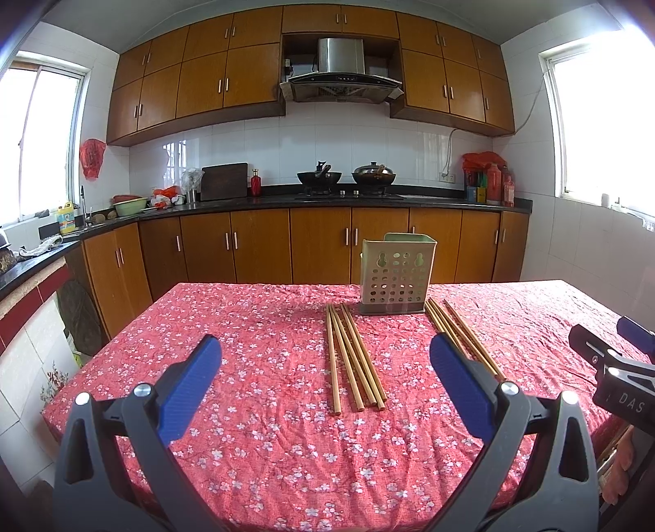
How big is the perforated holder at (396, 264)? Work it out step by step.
Actual size ~ 15.5 cm
Edges: (396, 314), (399, 233)
Size in the image = sqrt((399 - 396)**2 + (314 - 233)**2) = 81 px
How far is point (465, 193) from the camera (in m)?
2.027
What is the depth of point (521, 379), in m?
0.254
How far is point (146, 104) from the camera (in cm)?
132.9
